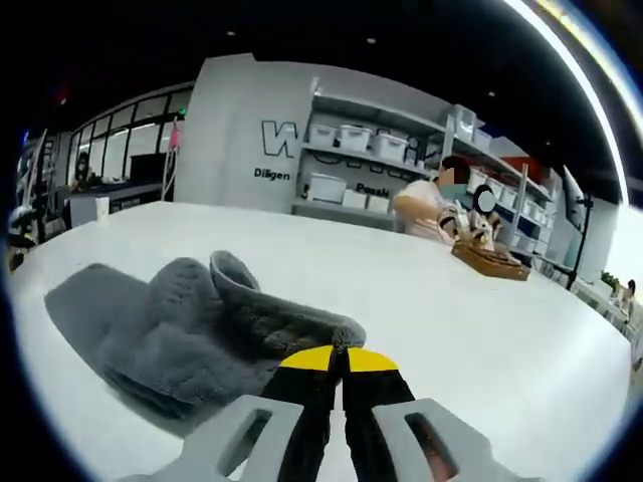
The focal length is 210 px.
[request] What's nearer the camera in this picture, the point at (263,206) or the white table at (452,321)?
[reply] Should be the white table at (452,321).
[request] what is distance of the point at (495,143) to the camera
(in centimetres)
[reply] 253.6 cm.
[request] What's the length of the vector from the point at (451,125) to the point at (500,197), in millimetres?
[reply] That's roughly 1258 mm.
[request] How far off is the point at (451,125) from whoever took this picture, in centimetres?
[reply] 179.4 cm from the camera.
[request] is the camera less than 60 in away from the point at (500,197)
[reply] No
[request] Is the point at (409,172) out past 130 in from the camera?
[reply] No
